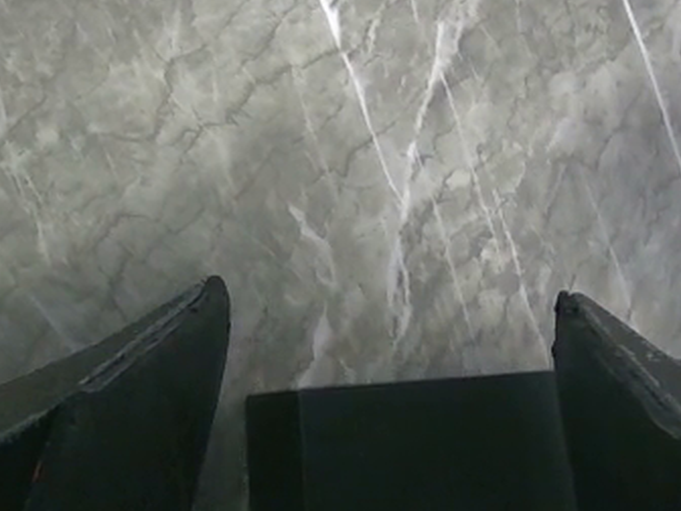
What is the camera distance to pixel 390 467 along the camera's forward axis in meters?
0.15

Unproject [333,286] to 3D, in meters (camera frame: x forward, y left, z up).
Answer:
(0.170, 0.001, -0.007)

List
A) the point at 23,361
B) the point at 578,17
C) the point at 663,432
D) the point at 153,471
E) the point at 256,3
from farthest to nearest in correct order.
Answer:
the point at 578,17 → the point at 256,3 → the point at 23,361 → the point at 153,471 → the point at 663,432

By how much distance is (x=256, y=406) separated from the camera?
0.510ft

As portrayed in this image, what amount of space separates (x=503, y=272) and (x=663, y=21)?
0.11 m

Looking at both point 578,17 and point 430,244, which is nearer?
point 430,244

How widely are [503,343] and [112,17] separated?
11.2cm

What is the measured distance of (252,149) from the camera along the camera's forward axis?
0.17 metres

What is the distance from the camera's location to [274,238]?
0.17 m

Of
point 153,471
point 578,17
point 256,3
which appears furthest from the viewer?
point 578,17

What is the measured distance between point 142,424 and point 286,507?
0.149 ft

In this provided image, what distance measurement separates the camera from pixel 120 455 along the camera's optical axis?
0.10 metres

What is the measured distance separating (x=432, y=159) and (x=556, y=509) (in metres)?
0.08

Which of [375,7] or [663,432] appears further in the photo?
[375,7]

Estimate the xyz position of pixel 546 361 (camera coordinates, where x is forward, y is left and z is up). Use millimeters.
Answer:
(193, -51, -26)

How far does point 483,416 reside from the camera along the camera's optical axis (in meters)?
0.15

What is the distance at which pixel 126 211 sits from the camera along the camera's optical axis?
15.4 cm

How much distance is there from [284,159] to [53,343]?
0.193ft

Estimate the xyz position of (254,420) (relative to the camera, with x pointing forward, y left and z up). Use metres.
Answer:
(0.155, 0.016, -0.031)

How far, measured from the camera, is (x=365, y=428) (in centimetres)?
14.7

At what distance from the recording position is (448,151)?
0.628 ft

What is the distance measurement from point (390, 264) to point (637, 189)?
0.09 meters
